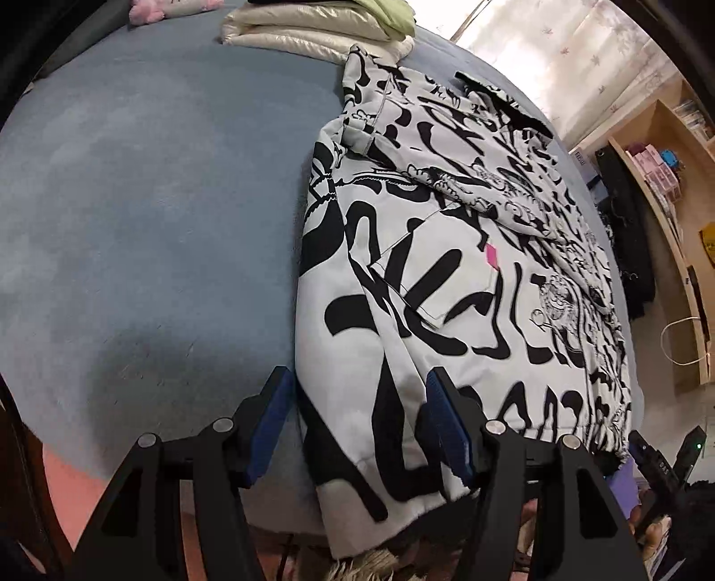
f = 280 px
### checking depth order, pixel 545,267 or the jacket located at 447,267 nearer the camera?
The jacket located at 447,267

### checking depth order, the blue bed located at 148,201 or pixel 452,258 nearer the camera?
The blue bed located at 148,201

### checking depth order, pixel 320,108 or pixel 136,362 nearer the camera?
Pixel 136,362

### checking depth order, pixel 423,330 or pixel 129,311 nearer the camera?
Pixel 129,311

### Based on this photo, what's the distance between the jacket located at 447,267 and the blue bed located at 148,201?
21.1 centimetres

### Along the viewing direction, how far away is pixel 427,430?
11.7 centimetres

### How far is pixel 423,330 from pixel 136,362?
16.5 centimetres

